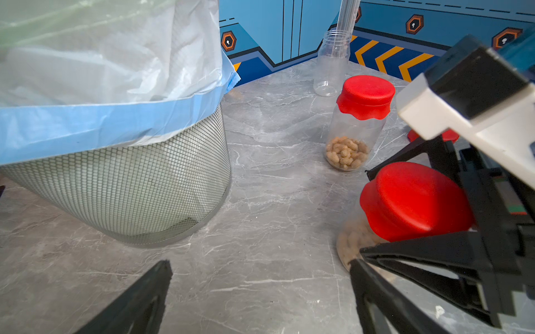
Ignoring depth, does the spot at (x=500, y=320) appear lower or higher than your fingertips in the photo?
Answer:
Lower.
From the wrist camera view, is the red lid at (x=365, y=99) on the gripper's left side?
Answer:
No.
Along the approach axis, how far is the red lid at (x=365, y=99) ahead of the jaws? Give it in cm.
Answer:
About 19 centimeters.
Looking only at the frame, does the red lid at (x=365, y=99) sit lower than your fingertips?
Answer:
No.
